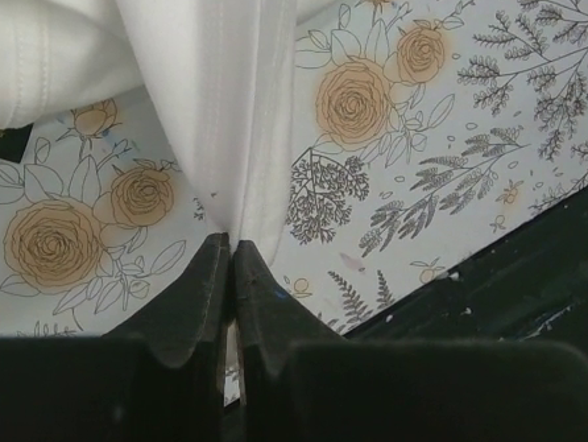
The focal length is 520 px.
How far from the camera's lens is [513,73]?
10.76 inches

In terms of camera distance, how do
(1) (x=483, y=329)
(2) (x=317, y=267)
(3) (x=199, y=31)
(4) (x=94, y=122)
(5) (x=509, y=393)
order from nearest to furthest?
(5) (x=509, y=393), (3) (x=199, y=31), (4) (x=94, y=122), (2) (x=317, y=267), (1) (x=483, y=329)

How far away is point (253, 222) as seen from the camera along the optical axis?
0.150 meters

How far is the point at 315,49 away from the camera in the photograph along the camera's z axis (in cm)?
22.8

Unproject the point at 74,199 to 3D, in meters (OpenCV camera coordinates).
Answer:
(-0.090, -0.009, 0.204)

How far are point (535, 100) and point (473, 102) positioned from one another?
1.58 inches

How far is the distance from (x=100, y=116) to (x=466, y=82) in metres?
0.177

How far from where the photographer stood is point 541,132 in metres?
0.291

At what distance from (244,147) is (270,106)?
0.016 m

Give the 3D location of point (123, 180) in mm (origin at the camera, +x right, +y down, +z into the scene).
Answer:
(-72, -17, 210)

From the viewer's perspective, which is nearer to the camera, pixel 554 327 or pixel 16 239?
pixel 16 239

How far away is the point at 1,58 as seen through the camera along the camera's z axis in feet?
0.503

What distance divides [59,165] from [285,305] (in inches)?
5.61

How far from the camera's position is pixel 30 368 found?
0.032 meters

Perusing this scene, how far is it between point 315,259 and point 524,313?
14.6 centimetres

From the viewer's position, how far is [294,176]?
0.788 feet

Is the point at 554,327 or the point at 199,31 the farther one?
the point at 554,327

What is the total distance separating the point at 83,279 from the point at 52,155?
5.5 cm

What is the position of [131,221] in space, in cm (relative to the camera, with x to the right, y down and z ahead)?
(-7.0, 0.0, 21.6)

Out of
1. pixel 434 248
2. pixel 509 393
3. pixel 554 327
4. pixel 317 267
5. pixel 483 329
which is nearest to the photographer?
pixel 509 393

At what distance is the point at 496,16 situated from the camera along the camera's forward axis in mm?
260

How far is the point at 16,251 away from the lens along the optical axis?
20.1 cm

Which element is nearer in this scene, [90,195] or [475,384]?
[475,384]
